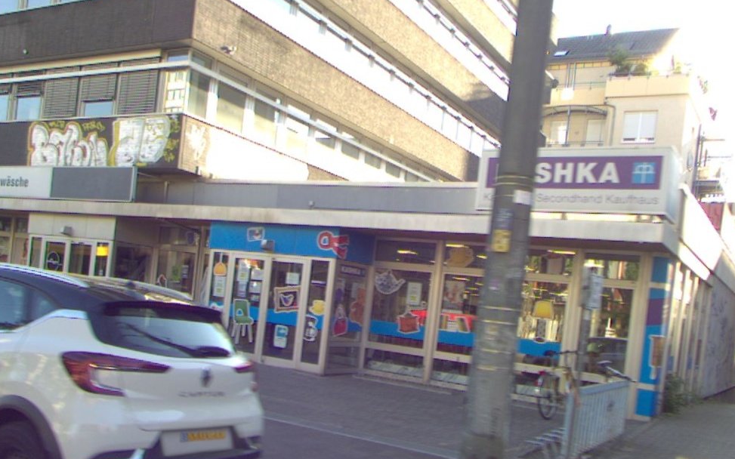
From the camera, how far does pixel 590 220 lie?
12.5m

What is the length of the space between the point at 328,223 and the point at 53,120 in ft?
33.5

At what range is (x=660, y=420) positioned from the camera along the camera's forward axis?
12.5 metres

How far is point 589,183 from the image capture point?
39.3ft

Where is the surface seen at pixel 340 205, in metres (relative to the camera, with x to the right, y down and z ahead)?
(-0.59, -0.47, 15.92)

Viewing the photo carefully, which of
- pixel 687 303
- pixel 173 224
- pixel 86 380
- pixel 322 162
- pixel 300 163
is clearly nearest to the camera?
pixel 86 380

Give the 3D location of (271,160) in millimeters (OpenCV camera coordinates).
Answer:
(-2625, -1770, 20486)

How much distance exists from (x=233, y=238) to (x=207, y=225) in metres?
1.28

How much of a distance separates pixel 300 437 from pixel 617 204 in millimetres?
6206

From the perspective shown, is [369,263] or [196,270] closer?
[369,263]

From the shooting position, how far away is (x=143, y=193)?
1894cm

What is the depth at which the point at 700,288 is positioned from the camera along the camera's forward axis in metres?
16.9

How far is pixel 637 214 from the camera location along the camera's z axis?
11.5 meters

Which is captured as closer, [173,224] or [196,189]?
[173,224]

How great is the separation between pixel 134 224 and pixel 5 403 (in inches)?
553

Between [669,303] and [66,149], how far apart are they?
1499cm

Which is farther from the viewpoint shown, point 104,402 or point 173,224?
point 173,224

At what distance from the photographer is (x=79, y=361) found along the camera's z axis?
4.21 metres

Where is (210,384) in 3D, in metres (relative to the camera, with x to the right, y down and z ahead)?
(-0.99, 0.94, 4.56)

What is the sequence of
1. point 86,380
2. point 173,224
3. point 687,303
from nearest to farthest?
1. point 86,380
2. point 687,303
3. point 173,224

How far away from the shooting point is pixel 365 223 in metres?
13.7

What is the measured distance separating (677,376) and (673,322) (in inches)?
67.2

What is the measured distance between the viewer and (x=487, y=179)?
12.8m
